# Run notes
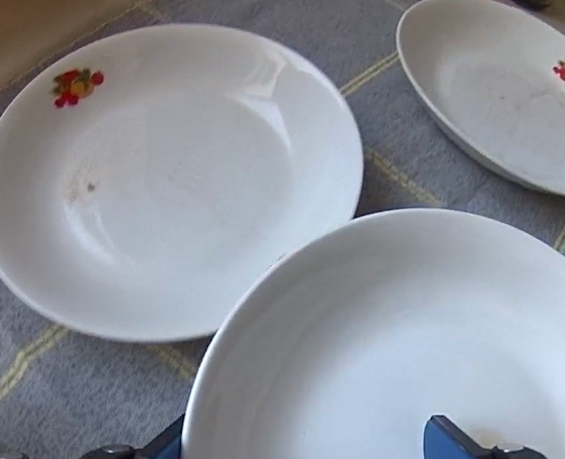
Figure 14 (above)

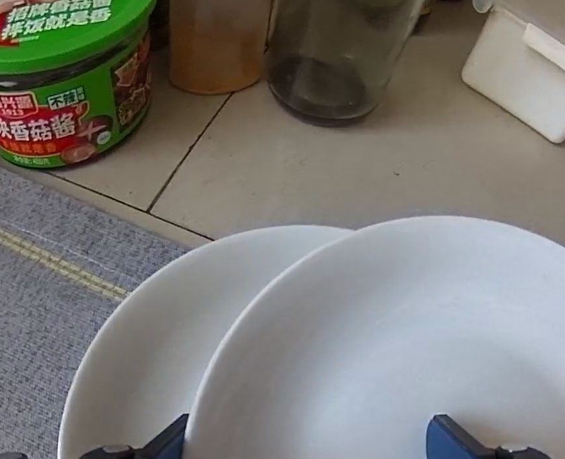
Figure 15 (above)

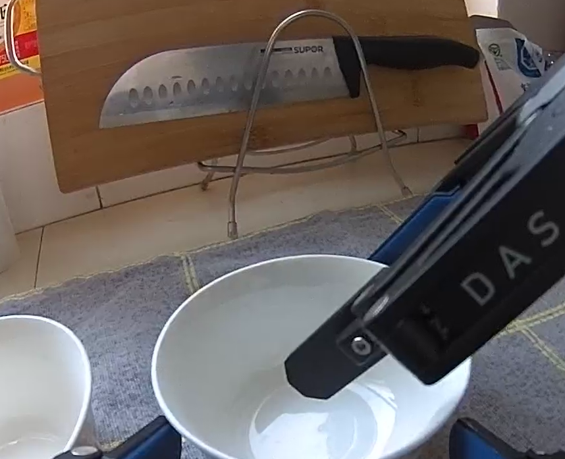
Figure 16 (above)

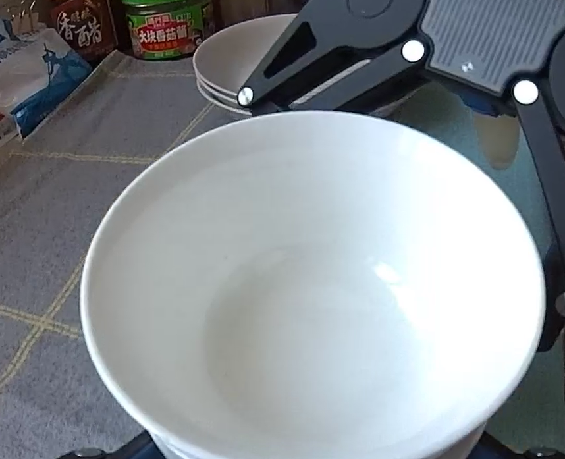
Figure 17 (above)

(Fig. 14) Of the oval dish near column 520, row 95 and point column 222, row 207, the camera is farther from the oval dish near column 520, row 95.
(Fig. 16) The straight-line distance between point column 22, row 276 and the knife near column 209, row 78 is 7.8 in.
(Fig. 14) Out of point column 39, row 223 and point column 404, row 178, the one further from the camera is point column 404, row 178.
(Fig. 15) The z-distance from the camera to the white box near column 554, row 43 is 9.6 in.
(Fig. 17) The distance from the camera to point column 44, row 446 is 7.6 in.
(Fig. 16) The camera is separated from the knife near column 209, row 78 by 12.9 in.
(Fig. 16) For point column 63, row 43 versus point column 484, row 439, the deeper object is point column 63, row 43.
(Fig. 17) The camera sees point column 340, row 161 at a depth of 6.0 in.
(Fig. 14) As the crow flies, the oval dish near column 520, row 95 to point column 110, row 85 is 10.5 in.
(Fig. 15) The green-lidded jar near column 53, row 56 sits 6.9 in from the camera.
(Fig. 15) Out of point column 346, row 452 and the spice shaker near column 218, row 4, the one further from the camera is the spice shaker near column 218, row 4.
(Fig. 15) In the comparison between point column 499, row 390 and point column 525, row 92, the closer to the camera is point column 499, row 390.
